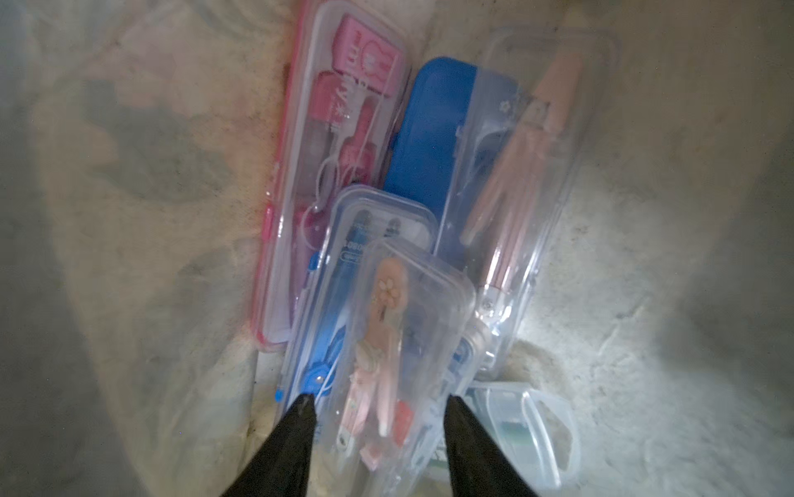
Q: Which vertical adjustment, up or down in the camera picture, aims the jaws straight at the solid blue lid at (423, 159)?
A: up
Q: Please estimate how far the pink-edged case at (351, 61) lies ahead of the gripper tips along its pointing axis. No need to be exact.
A: around 3 inches
Q: What is the forward (approach-axis) distance from the jaw tips to the solid blue lid at (423, 159)? No need to be exact.
A: around 3 inches
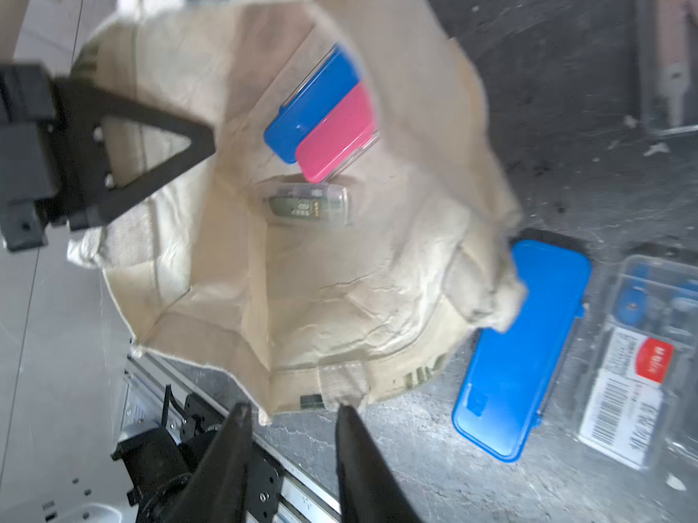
Q: Please estimate how far the red label at (653, 359) lies ahead of the gripper tips along its pointing axis. No need to be exact.
A: around 4 inches
Q: What is the forward (approach-axis) distance from the jaw tips to the blue case at (509, 377)? No need to be exact.
A: around 5 inches
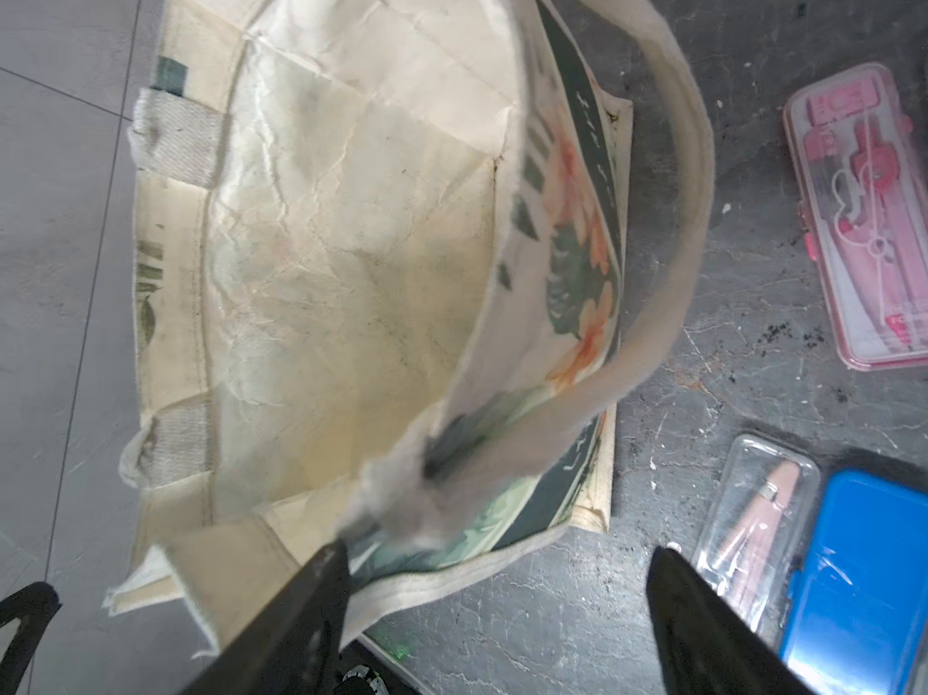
Q: Please estimate how far the blue-backed case at (865, 587) lies ahead of the gripper tips along its pointing axis. No need to be exact.
A: around 3 inches
Q: What is the forward (approach-axis) distance from the jaw tips to the pink case at (873, 239)? No need to be exact.
A: around 7 inches
